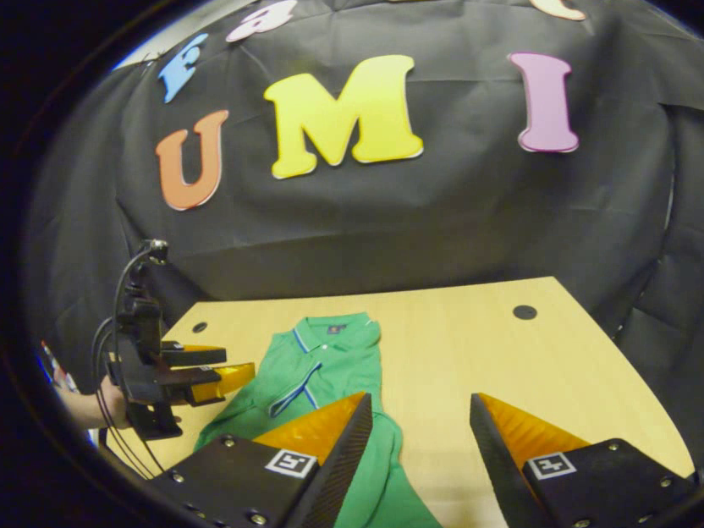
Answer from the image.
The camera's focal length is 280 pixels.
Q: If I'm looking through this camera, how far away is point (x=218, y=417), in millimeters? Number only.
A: 353
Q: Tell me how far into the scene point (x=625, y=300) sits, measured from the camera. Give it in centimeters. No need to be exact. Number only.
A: 50
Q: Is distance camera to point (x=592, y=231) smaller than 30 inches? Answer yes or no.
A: yes
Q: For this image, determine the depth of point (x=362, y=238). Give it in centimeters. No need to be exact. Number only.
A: 63
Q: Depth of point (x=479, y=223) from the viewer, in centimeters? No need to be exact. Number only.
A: 55
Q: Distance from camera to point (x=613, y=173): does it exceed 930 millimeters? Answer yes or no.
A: no
